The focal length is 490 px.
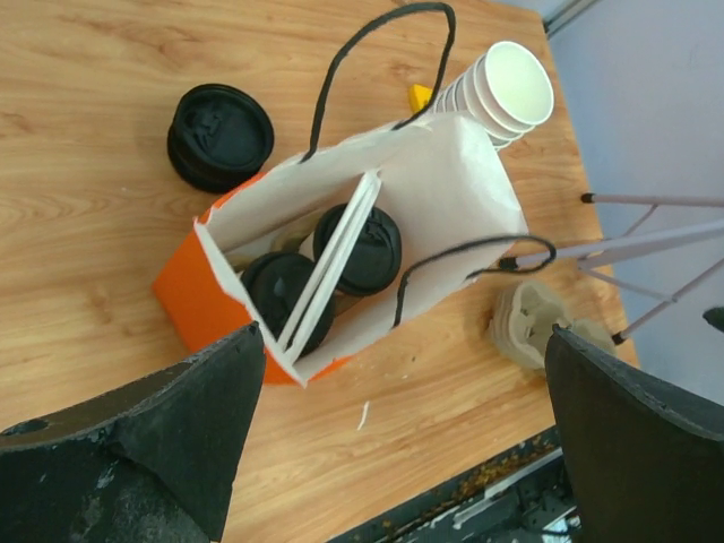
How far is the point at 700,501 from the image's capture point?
0.066m

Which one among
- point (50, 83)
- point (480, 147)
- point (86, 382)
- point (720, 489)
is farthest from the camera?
point (50, 83)

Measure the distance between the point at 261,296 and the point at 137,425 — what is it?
0.315 m

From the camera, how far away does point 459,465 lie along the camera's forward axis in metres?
0.608

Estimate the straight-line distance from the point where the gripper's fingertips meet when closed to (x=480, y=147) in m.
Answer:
0.266

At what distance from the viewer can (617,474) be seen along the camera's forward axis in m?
0.093

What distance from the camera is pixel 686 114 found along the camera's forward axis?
0.743 meters

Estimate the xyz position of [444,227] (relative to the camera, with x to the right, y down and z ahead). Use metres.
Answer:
(0.073, -0.038, 0.429)

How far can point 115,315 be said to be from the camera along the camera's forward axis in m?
0.472

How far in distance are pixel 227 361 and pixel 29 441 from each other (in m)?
0.054

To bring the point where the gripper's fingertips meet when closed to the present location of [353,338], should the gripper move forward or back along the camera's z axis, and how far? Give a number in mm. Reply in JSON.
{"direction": "forward", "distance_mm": 165}

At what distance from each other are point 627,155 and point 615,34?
21.4cm

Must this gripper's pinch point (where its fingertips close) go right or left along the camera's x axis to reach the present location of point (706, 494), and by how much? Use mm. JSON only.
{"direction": "right", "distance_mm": 36}

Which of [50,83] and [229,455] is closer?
[229,455]

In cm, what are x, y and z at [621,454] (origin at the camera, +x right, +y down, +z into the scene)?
(5.1, 3.6, 9.1)

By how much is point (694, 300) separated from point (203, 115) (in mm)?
794

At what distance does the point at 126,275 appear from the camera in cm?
48.3

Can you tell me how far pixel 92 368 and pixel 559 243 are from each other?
67.1 cm

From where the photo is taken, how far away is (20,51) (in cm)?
48.5

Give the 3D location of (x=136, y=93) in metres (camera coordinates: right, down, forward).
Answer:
(-0.229, -0.182, 0.524)

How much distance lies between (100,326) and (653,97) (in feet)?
2.854

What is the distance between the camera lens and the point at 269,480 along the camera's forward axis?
1.645 ft

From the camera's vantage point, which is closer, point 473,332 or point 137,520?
point 137,520

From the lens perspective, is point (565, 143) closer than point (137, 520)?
No

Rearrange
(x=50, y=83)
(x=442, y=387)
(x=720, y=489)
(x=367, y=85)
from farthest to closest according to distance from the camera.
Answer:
(x=367, y=85) → (x=442, y=387) → (x=50, y=83) → (x=720, y=489)

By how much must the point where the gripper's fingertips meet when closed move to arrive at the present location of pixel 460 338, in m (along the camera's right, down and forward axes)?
(0.121, 0.072, 0.502)

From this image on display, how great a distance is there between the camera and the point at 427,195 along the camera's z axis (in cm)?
43.2
